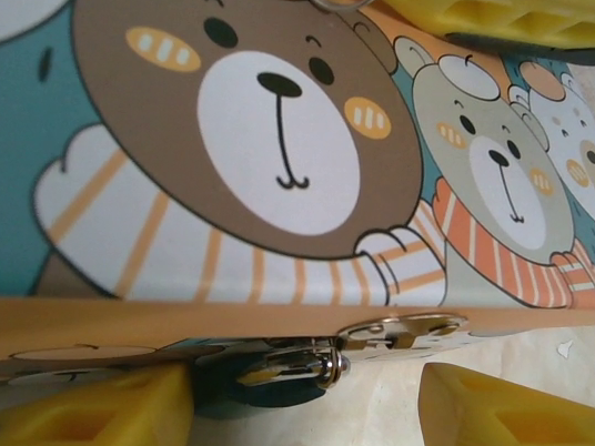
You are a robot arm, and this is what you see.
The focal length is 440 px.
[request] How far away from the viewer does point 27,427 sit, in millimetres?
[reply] 64
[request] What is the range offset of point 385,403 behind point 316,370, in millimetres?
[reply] 54
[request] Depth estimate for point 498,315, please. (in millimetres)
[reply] 74
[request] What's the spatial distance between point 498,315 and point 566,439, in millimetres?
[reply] 21
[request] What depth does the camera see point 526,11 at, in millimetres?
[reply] 69
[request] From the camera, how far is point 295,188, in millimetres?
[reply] 56
